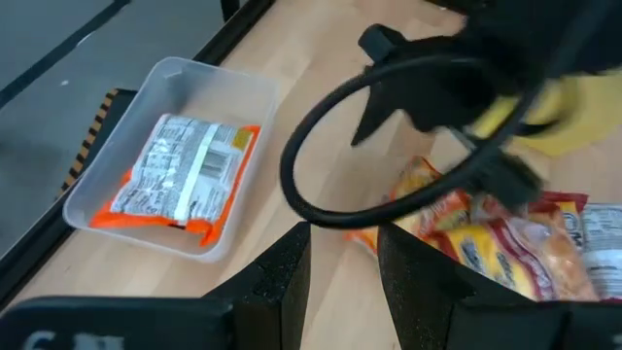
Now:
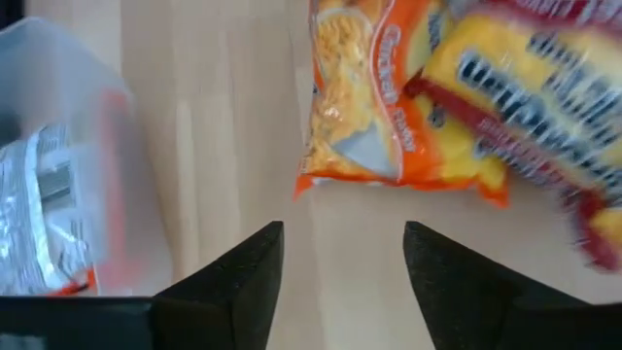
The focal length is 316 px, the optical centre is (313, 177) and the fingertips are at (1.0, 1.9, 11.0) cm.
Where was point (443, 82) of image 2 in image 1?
[452, 243]
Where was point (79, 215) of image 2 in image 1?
[218, 187]
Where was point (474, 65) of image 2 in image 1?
[469, 246]
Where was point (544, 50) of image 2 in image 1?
[500, 258]
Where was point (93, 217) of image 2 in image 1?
[225, 194]
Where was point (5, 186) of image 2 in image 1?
[183, 141]
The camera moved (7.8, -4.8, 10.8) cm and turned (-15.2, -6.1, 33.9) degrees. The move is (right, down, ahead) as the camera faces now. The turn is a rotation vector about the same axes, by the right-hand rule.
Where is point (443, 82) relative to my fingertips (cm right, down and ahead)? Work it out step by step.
In image 1: (452, 243)
Lens distortion: small
Corrected for the turn = (452, 243) rotated by (15.2, 6.1, -33.9) degrees = (485, 59)
Shift in x = 485 - 443 = 42 px
Pixels from centre = 485 - 313 = 172 px
Depth = (focal length * move right - pixels from centre * move ahead) / shift = (316 * 7.8 - 172 * 10.8) / 42 = (2464.8 - 1857.6) / 42 = 607.2 / 42 = 14.5 cm
Right of the camera = (x - centre x) * depth / focal length = (443 - 313) * 14.5 / 316 = 6.0 cm
Down from the camera = (y - centre y) * depth / focal length = (82 - 177) * 14.5 / 316 = -4.4 cm
Offset = (right, down, depth) - fingertips = (6.0, -4.4, 14.5) - (1.0, 1.9, 11.0) = (5.0, -6.3, 3.5) cm
Would the fingertips close on that exact spot? no
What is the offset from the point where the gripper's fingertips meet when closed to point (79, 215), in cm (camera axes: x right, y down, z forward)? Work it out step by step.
In image 1: (218, 187)
Lens distortion: small
Corrected for the turn = (218, 187) rotated by (15.2, 6.1, -33.9) degrees = (249, 149)
Shift in x = 249 - 79 = 170 px
Pixels from centre = 249 - 313 = -64 px
Depth = (focal length * move right - pixels from centre * move ahead) / shift = (316 * 7.8 - (-64) * 10.8) / 170 = (2464.8 - (-691.2)) / 170 = 3156 / 170 = 18.6 cm
Right of the camera ≈ -14.0 cm
Down from the camera ≈ 2.2 cm
Offset = (right, down, depth) - fingertips = (-14.0, 2.2, 18.6) - (1.0, 1.9, 11.0) = (-15.0, 0.3, 7.6) cm
Would the fingertips close on that exact spot? no
